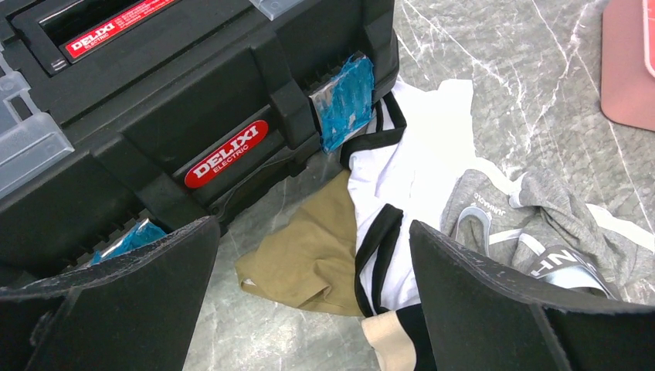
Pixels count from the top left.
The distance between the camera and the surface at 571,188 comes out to 39.1 cm.
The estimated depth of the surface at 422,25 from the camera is 50.1 cm.
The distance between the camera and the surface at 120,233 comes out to 23.5 cm.
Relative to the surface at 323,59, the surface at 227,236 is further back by 11.1 cm.
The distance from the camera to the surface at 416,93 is 44.9 cm.
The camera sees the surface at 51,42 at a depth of 22.3 cm.
